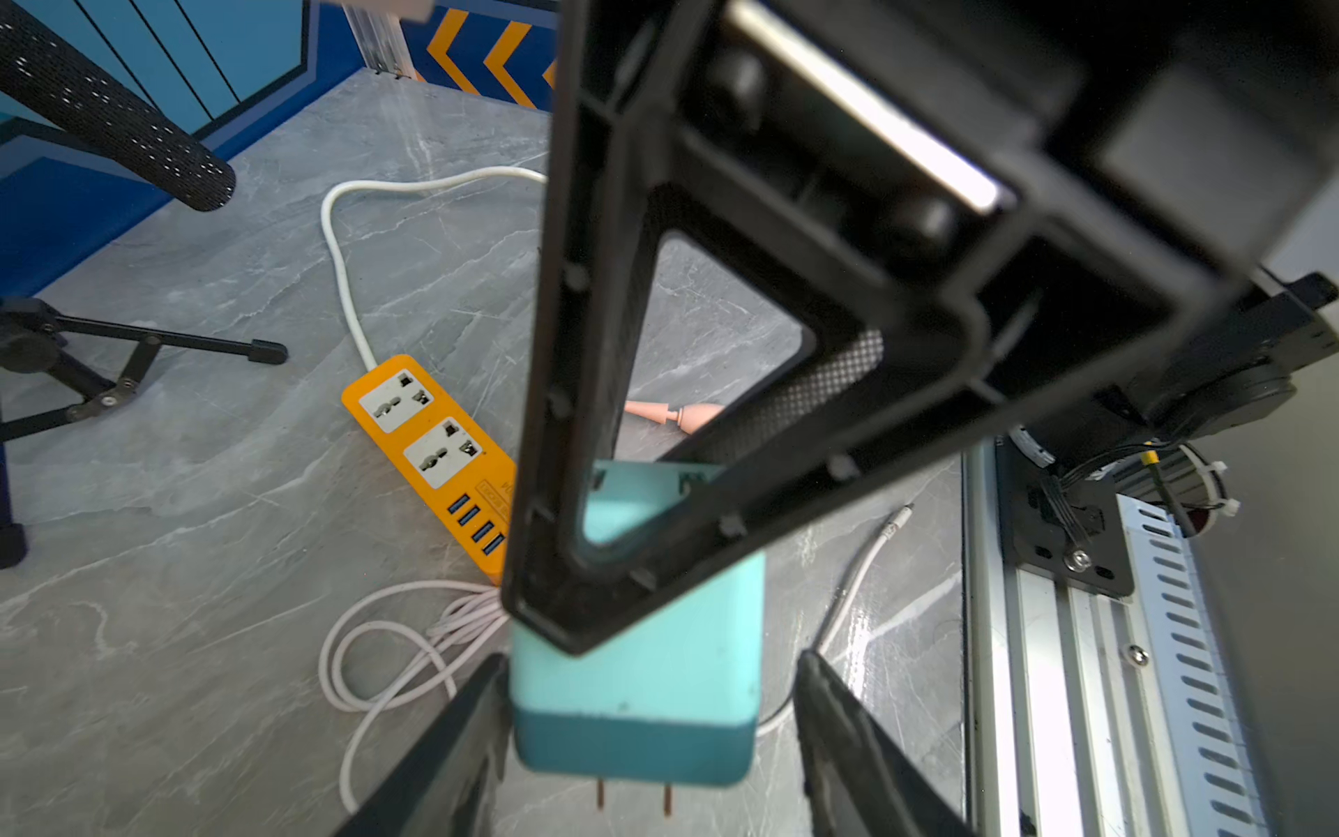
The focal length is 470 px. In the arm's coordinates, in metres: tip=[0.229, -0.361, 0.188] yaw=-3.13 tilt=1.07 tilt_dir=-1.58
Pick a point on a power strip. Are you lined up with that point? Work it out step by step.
Power strip: pixel (427, 450)
Going straight down, the gripper lands at: (655, 674)
Error right in the picture ~ -0.131 m
Error up in the picture ~ 0.128 m
Picture right, in the arm's axes = (cos(yaw), sin(yaw)) = (cos(-3.13), sin(-3.13)) = (-1.000, -0.012)
Picture up, in the arm's axes = (-sin(yaw), cos(yaw)) = (0.012, -1.000)
Move = error right * picture right + error up * picture up = -0.131 * (-1.000, -0.012) + 0.128 * (0.012, -1.000) = (0.133, -0.126) m
Goal = tip + move = (0.229, -0.361) + (0.133, -0.126) = (0.362, -0.487) m
Distance to move = sqrt(0.133**2 + (-0.126)**2) = 0.183 m
Lined up (within 0.02 m)? 0.183 >= 0.02, so no
